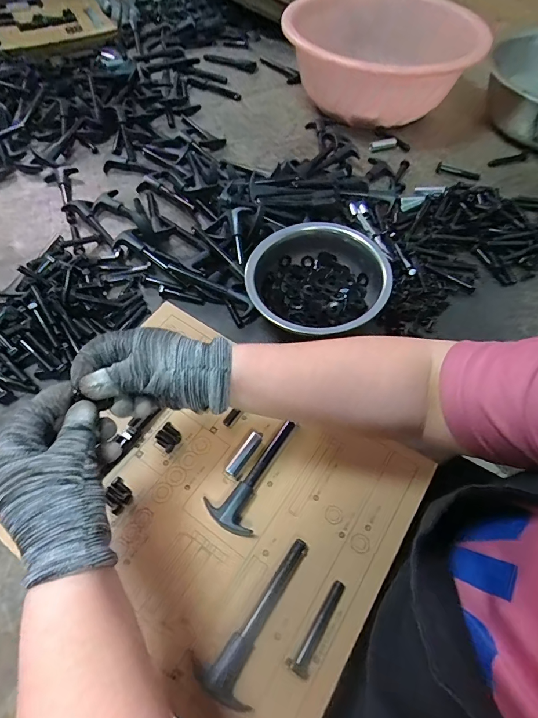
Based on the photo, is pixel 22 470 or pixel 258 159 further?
pixel 258 159

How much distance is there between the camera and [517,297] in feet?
1.827

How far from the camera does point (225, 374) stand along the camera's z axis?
0.301 meters

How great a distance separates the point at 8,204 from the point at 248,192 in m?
0.407

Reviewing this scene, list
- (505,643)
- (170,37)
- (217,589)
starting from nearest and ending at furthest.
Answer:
(505,643), (217,589), (170,37)

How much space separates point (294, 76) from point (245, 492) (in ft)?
3.131

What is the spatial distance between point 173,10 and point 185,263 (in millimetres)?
1015

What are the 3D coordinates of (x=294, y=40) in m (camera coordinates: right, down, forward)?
(0.044, -0.557, 0.670)

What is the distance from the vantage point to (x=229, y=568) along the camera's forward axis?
1.144ft

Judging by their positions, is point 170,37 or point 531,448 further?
point 170,37

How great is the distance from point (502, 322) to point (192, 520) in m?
0.471

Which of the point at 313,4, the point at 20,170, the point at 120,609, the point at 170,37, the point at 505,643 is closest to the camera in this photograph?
the point at 505,643

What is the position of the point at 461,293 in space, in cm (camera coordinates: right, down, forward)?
(27.6, -9.4, 54.8)

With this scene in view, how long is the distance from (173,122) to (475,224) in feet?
2.046

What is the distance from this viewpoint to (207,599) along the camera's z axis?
0.336 metres

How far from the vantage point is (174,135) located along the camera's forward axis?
74.4cm

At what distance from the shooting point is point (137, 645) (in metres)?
0.220

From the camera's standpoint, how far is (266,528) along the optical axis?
0.368m

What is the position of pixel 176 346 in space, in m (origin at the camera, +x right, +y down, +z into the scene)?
(-0.073, -0.010, 0.302)

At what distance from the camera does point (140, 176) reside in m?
0.672

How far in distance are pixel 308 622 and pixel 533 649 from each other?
7.36 inches

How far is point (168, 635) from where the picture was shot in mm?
320

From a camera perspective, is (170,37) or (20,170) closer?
(20,170)
